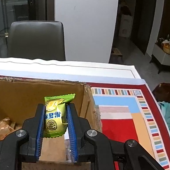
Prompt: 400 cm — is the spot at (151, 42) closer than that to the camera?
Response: Yes

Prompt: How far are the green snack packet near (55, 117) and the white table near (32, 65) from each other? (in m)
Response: 0.488 m

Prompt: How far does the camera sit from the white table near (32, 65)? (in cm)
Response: 53.5 cm

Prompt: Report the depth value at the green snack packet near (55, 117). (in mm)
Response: 102 mm

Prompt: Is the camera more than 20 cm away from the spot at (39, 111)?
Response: No

